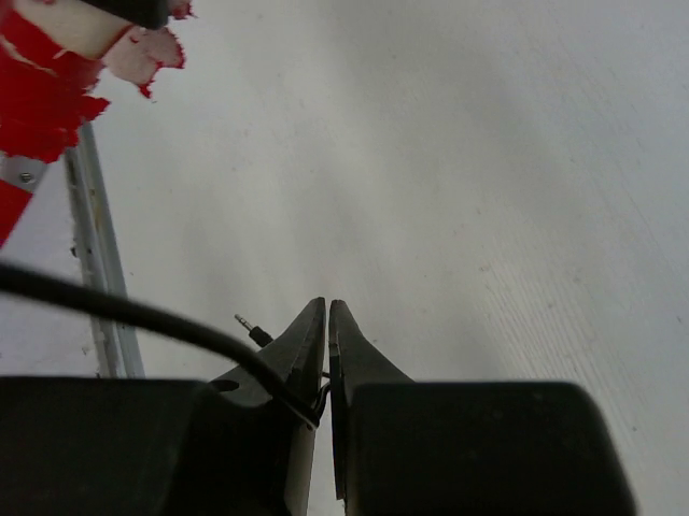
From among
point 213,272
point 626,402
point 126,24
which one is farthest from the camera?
point 213,272

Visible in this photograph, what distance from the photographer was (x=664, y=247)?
0.818 feet

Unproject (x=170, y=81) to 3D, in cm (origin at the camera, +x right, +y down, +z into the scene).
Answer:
(-16.6, -17.5, 39.8)

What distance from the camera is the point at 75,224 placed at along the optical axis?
1.332 ft

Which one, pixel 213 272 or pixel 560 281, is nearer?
pixel 560 281

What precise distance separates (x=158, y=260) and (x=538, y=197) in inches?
12.08

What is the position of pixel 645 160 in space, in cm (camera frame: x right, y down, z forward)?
(18.8, -6.5, 26.0)

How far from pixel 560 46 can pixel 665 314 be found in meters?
0.190

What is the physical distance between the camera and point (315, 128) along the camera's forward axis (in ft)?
1.112

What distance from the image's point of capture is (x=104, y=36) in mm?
117

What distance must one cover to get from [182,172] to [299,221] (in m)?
0.128

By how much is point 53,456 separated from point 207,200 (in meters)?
0.350

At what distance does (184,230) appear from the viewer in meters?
0.363

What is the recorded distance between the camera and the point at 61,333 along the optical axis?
0.386 meters

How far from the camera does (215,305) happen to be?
34.0 cm

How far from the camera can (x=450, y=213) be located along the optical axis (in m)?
0.294

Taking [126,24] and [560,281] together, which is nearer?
[126,24]
